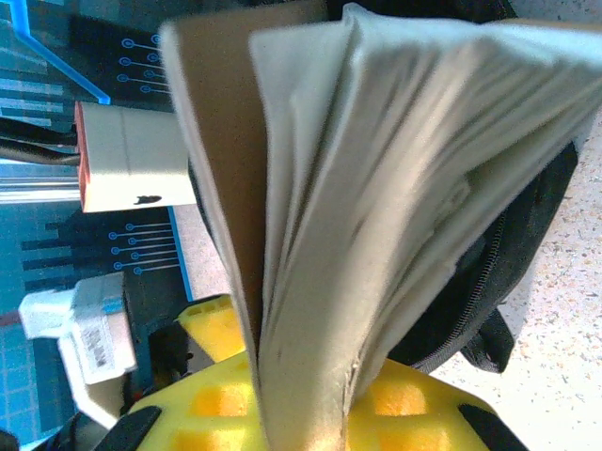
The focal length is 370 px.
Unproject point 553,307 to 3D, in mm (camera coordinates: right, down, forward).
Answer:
(152, 47, 220)

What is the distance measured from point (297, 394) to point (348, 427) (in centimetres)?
1.0

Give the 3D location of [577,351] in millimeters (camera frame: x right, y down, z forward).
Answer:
(160, 71, 212)

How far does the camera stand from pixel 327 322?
61 mm

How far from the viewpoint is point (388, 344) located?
66 millimetres

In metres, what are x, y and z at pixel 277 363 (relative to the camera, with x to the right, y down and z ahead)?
(-0.004, 0.023, 0.062)

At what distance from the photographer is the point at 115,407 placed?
20.2cm

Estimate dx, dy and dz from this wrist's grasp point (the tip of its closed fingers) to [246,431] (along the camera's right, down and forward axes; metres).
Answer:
(-0.010, -0.003, -0.036)

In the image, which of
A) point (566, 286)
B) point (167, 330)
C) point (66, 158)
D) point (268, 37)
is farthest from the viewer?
point (66, 158)

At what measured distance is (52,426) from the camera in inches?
26.21

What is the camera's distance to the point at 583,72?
5.1 cm

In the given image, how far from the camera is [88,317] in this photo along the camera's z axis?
6.84 inches

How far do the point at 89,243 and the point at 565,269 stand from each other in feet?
2.84

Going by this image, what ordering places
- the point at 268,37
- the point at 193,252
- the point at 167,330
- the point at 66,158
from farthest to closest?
the point at 193,252 > the point at 66,158 > the point at 167,330 > the point at 268,37

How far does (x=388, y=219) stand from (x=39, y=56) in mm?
664

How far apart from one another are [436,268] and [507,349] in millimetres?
224

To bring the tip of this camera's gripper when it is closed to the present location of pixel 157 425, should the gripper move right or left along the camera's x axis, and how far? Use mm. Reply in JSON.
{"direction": "left", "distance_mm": 25}

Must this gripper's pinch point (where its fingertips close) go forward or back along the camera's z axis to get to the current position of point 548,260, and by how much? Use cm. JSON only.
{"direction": "forward", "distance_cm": 12.7}

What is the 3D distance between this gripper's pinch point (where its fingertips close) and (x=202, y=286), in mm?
690

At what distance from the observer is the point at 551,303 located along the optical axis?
8.69 inches

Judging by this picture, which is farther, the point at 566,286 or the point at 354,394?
the point at 566,286

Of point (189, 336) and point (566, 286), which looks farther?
point (189, 336)

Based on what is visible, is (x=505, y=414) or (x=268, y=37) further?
(x=505, y=414)

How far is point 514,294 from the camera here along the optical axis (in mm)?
238

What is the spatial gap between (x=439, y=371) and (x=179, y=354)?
200 millimetres

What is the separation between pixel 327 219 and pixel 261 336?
0.075ft

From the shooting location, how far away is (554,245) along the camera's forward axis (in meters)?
0.22
